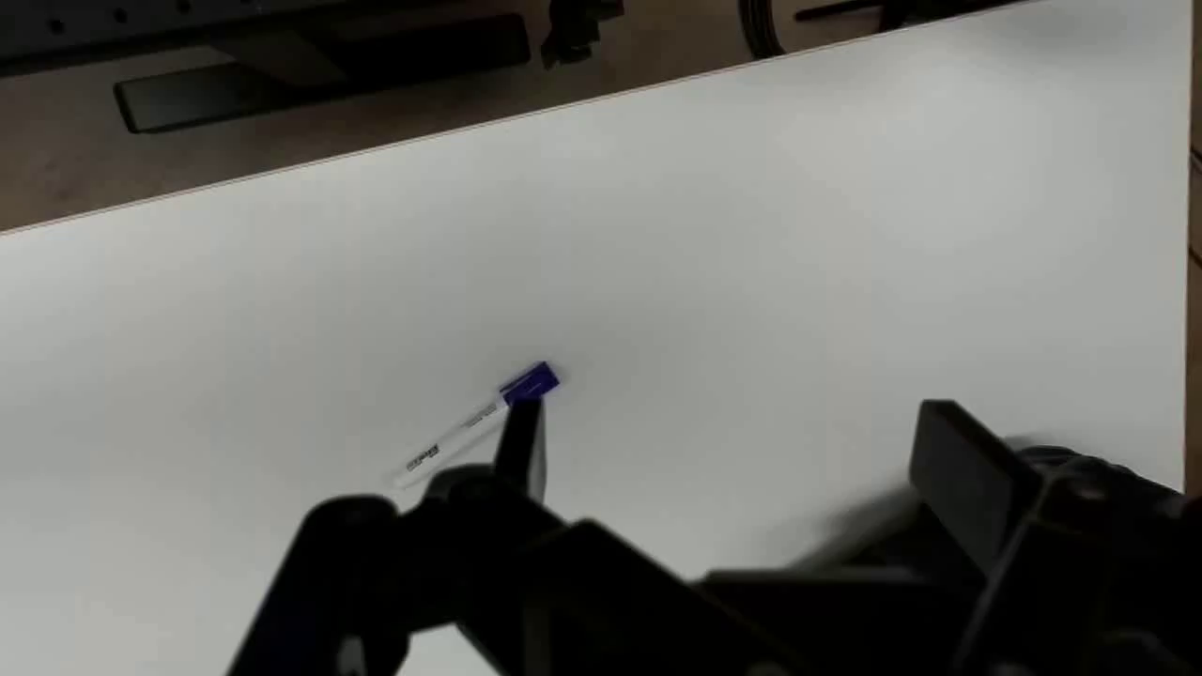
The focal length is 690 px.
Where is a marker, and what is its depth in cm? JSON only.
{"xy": [536, 381], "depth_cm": 47.6}
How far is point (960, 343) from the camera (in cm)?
54.5
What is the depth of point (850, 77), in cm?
47.4
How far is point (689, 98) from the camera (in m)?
0.457
